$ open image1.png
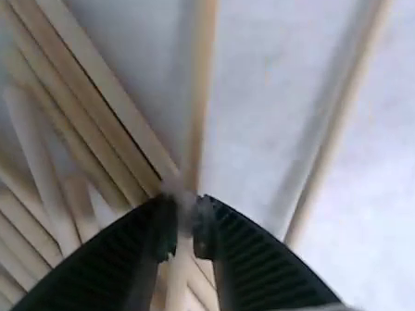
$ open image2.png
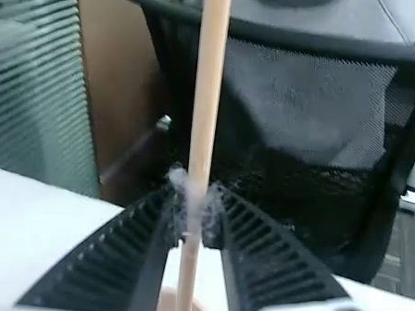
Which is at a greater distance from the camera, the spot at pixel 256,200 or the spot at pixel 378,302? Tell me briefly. It would be the spot at pixel 256,200.
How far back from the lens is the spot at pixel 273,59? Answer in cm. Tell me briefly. The camera is 62.4 cm from the spot at pixel 273,59.
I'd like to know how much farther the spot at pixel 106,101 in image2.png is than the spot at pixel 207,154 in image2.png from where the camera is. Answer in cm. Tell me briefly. Looks like 108.1 cm.
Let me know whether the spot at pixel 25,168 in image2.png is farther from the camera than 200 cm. No.
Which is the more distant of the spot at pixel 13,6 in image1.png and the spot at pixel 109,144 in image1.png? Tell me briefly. The spot at pixel 109,144 in image1.png is farther.
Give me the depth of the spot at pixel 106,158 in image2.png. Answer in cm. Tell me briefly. 129.3 cm from the camera.
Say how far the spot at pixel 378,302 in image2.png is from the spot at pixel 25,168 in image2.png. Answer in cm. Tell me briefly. Around 87.2 cm, point to point.
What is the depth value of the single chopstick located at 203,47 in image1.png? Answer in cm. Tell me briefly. I'd estimate 10.6 cm.
